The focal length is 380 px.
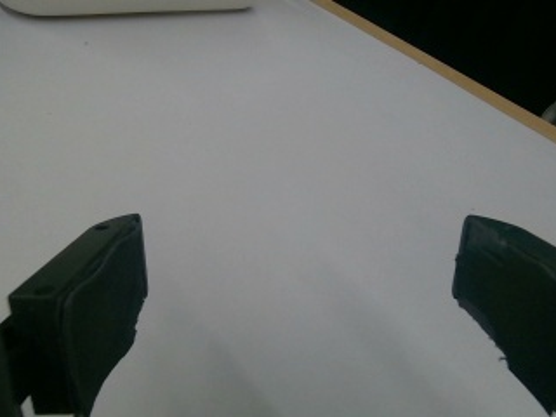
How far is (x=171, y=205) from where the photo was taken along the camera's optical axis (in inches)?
7.34

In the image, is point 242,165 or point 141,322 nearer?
point 141,322

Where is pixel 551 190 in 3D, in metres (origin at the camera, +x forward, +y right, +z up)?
(0.285, 0.203, 0.014)

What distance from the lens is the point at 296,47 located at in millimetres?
356

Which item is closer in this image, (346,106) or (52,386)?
(52,386)

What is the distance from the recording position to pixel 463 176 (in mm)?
269

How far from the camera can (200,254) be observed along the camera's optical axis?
0.560ft

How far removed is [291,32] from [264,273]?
0.294 m

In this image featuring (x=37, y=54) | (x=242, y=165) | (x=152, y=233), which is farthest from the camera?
(x=37, y=54)

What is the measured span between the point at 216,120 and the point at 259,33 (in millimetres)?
159

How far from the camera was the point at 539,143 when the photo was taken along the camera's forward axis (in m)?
0.336

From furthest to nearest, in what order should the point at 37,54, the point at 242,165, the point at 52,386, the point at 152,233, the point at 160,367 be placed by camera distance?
the point at 37,54 → the point at 242,165 → the point at 152,233 → the point at 160,367 → the point at 52,386

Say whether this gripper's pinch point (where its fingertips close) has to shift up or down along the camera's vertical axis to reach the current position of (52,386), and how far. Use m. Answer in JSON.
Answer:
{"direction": "down", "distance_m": 0.022}

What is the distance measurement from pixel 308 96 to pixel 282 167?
0.096m

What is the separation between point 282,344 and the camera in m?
0.150

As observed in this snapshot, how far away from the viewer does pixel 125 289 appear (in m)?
0.081

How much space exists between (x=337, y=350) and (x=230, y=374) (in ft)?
0.149

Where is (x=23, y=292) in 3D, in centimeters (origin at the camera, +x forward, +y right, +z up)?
(5.9, -4.1, -1.4)

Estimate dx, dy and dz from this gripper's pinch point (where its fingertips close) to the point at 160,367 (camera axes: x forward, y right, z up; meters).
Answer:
(0.021, -0.047, -0.050)

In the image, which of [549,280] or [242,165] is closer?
[549,280]

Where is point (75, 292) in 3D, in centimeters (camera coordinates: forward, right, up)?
(6.1, -3.3, -1.4)

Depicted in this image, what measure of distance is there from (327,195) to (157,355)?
0.415ft

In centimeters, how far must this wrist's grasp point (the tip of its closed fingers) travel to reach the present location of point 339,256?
8.3

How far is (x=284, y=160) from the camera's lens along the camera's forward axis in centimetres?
23.3

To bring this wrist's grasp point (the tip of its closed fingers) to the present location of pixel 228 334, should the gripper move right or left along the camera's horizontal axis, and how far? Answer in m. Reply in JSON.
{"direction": "left", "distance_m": 0.025}

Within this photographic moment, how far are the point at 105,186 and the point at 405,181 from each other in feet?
0.593

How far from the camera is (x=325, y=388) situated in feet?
0.469
